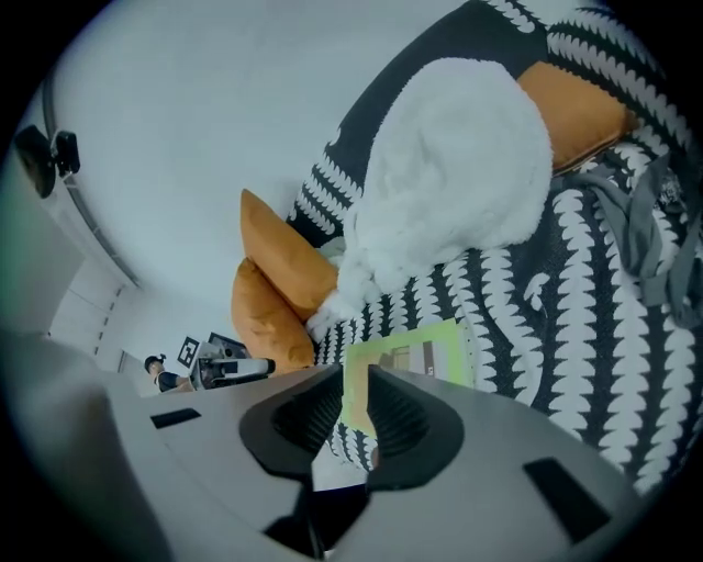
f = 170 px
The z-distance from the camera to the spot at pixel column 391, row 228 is 32.8 cm.
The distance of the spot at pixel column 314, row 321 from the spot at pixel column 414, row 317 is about 35.8 cm.
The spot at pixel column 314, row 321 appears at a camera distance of 53.8 cm.
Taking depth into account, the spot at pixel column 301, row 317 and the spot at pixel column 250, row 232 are 30.5 cm apart.
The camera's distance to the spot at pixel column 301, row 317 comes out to 52.4 cm.
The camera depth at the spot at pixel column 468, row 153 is 14.5 cm.
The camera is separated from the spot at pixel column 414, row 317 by 28.0 cm.
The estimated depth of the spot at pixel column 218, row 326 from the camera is 217.2 cm.
